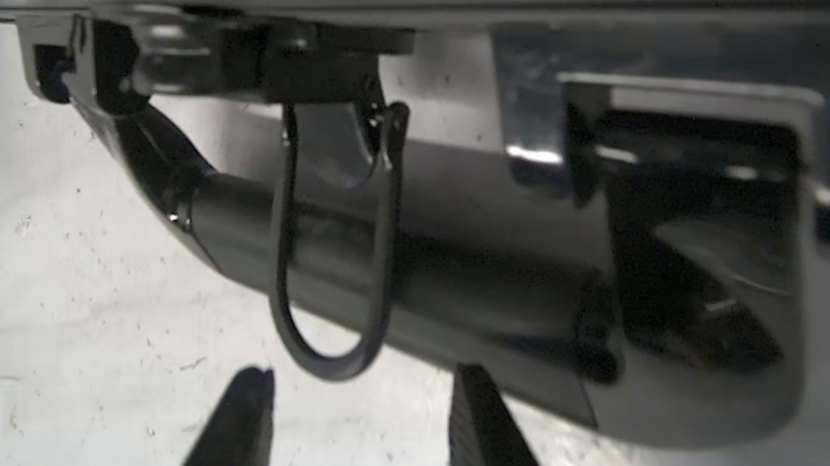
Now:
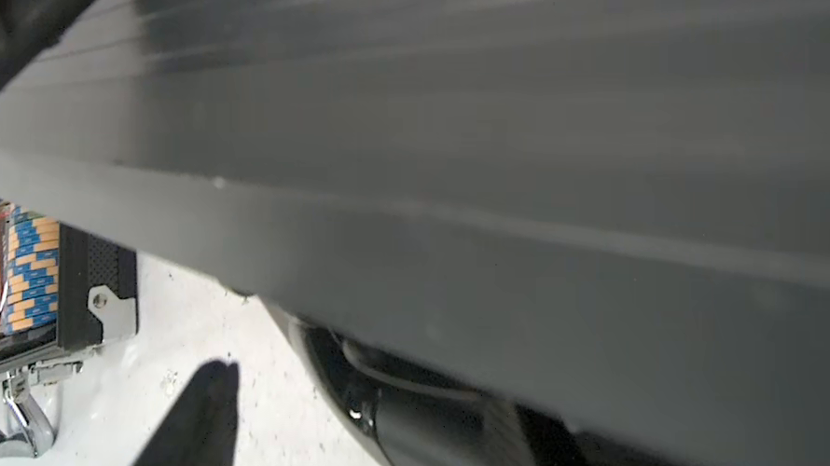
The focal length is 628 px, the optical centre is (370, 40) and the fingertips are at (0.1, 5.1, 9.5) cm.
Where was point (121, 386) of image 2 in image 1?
out of view
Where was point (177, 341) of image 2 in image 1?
[29, 187]
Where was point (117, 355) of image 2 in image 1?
out of view
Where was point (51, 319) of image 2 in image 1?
out of view
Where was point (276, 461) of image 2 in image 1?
[122, 280]
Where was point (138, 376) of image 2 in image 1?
out of view
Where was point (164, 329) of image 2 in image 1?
[17, 177]
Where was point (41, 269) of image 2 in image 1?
out of view
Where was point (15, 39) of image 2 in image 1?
out of view
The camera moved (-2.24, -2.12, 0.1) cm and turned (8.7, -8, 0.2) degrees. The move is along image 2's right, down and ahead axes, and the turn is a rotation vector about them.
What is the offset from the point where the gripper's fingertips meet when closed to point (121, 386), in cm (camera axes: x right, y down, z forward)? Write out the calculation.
In image 1: out of view, so can't triangulate
Estimated depth ≈ 29.3 cm
Right of the camera ≈ -11.6 cm
Down from the camera ≈ 15.1 cm
From the fingertips = (right, down, depth) - fingertips = (-11.6, 15.1, 29.3) - (0.1, 5.1, 9.5) = (-11.7, 10.0, 19.8) cm
Is that point where the fingertips would close? no
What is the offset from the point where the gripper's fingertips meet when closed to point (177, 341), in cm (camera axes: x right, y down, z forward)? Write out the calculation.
In image 1: (29, 187)
Lens distortion: small, but non-square pixels can throw off triangulation
Estimated depth ≈ 26.0 cm
Right of the camera ≈ -8.0 cm
Down from the camera ≈ 11.6 cm
From the fingertips = (right, down, depth) - fingertips = (-8.0, 11.6, 26.0) - (0.1, 5.1, 9.5) = (-8.1, 6.5, 16.5) cm
Is that point where the fingertips would close? no
